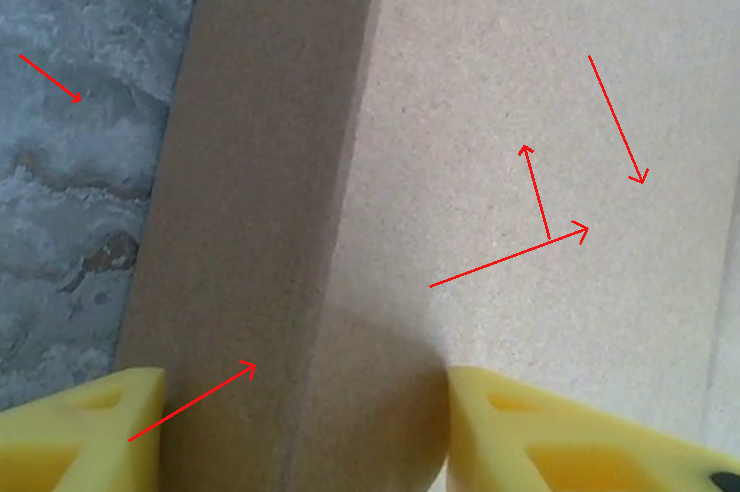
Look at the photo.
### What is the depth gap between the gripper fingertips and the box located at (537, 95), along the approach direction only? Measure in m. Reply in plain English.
Estimated 0.035 m.

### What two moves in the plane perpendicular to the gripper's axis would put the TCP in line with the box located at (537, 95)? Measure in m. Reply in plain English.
Adjust 0.039 m to the right and 0.034 m up.

